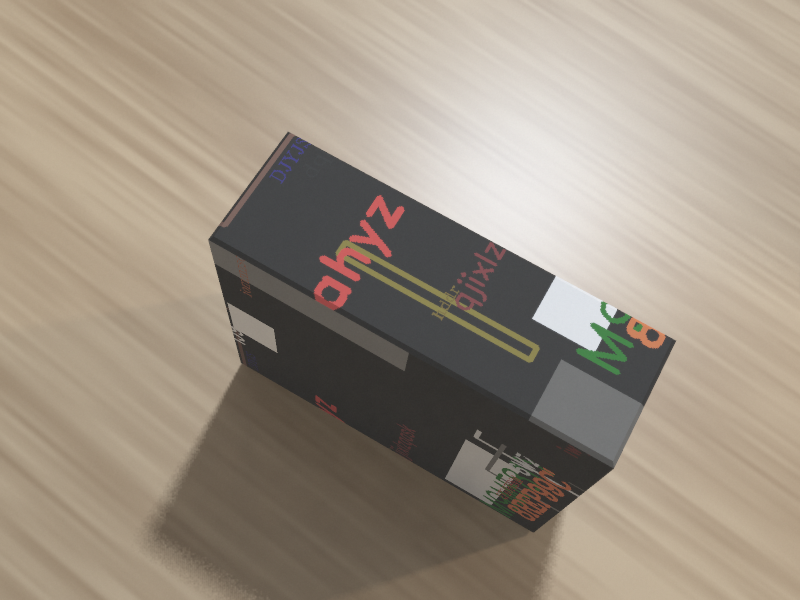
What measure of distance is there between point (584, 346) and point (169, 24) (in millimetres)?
169

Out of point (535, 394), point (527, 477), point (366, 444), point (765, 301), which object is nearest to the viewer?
point (535, 394)

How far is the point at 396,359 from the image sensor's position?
17.6 cm

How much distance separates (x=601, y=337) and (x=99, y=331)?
0.13m

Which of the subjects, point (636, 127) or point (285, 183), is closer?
point (285, 183)

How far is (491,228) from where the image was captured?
25.9 cm

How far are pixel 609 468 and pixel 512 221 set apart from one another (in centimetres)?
10.8

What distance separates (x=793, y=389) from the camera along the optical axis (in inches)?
9.74

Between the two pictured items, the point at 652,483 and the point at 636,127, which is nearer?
the point at 652,483

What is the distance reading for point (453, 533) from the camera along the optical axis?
22.8cm

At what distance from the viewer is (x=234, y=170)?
0.26m

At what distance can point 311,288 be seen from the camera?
0.17 m

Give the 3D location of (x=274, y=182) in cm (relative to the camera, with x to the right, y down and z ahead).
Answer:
(-2.3, -2.2, 17.9)

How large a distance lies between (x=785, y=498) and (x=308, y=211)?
14.2 cm

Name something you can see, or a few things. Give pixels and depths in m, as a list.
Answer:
- box (430, 335): 0.170 m

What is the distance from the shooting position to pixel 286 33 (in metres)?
0.28

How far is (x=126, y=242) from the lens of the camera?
0.25 meters

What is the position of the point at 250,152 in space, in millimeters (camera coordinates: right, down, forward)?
(-41, -40, 263)
